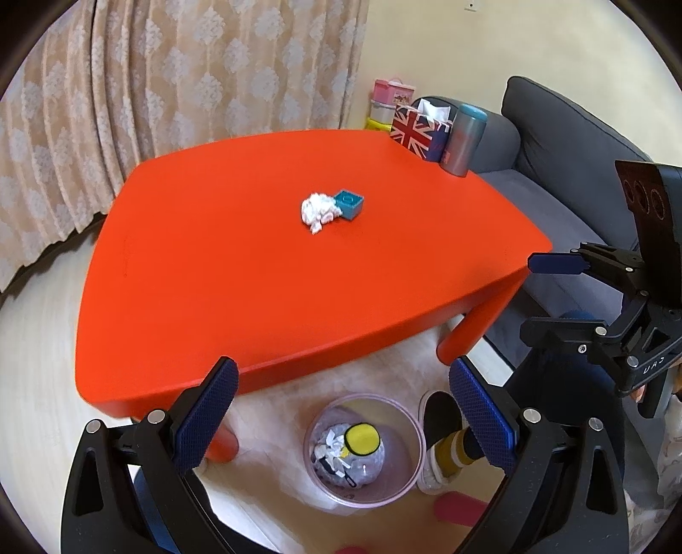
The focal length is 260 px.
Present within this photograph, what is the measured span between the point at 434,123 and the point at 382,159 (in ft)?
0.47

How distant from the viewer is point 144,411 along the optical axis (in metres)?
0.16

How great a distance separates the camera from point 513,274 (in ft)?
1.03

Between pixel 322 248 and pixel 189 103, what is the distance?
1.09 metres

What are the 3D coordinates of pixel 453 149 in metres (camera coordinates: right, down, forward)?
(0.228, -0.293, 0.460)

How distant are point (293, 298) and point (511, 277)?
0.973 feet

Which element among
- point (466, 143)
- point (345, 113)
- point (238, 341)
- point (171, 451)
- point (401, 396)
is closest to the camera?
point (171, 451)

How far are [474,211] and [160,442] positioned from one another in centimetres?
47.8

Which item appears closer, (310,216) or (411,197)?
(310,216)

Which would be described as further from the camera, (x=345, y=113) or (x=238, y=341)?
(x=345, y=113)

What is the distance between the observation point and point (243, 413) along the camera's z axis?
56.7cm

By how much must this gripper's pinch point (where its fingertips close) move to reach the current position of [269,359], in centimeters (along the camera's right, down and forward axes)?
(-5.7, 1.9, 5.9)

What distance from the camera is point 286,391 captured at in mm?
627

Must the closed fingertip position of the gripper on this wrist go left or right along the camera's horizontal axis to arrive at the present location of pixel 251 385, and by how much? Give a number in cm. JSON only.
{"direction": "left", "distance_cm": 7.7}

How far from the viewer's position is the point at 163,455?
48 millimetres

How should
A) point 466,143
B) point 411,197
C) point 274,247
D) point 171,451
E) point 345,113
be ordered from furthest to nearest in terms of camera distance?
point 345,113, point 466,143, point 411,197, point 274,247, point 171,451

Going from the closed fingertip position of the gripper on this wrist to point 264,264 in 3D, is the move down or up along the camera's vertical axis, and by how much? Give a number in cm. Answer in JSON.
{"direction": "up", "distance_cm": 6.0}

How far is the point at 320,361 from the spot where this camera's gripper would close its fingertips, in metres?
0.09

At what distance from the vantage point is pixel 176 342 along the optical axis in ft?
0.60

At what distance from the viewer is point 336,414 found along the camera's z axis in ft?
1.67

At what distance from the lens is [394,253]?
0.949ft

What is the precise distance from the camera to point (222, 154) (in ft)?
1.38

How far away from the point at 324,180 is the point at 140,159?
996 mm

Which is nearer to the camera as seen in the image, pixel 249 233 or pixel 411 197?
pixel 249 233

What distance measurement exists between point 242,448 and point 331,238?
1.768 feet

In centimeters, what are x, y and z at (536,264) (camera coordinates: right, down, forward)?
(16.9, -2.2, 18.5)

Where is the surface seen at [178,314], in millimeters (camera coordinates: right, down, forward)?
(-148, 23, 199)
